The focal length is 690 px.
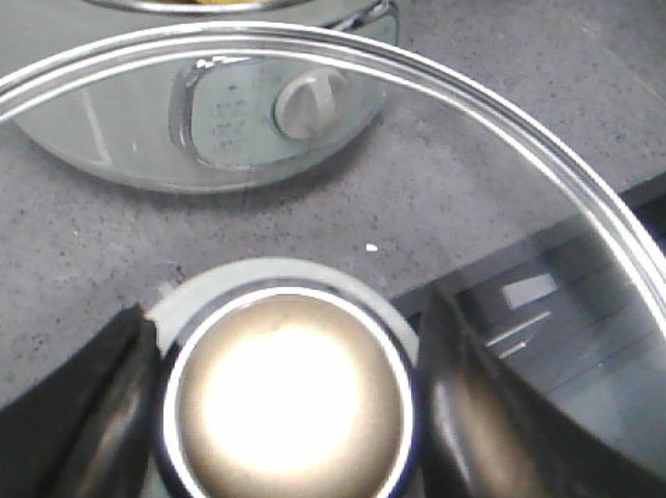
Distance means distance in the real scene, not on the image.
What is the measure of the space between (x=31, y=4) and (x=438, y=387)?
0.252m

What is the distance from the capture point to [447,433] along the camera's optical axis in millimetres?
104

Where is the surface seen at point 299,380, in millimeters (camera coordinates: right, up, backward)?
(-5, -21, -111)

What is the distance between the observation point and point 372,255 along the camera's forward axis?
0.380 meters

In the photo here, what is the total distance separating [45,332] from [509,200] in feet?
0.866

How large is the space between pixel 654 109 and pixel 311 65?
0.917 ft

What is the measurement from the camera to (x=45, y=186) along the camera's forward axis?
37.9cm

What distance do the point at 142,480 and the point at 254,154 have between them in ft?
0.776

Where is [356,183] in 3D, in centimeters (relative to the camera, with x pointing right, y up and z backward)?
(1.4, 3.9, -40.6)

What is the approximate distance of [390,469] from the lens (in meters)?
0.107

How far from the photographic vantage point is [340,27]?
300mm

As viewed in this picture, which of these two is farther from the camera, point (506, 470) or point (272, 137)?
point (272, 137)

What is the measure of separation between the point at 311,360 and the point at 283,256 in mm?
269

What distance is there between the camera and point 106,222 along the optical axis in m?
0.370

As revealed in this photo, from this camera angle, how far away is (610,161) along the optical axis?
0.439 metres

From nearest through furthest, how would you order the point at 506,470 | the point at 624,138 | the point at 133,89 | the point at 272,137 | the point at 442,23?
1. the point at 506,470
2. the point at 133,89
3. the point at 272,137
4. the point at 624,138
5. the point at 442,23

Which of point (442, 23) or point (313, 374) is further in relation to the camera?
point (442, 23)

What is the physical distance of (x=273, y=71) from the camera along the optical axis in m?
0.296

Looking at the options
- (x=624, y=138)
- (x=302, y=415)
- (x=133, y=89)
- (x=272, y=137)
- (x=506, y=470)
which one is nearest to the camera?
(x=506, y=470)

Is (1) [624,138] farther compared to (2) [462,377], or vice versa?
(1) [624,138]

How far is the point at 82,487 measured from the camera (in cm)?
8.3

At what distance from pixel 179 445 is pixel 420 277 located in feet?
0.919

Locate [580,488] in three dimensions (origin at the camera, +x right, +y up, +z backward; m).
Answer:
(0.025, -0.024, -0.074)
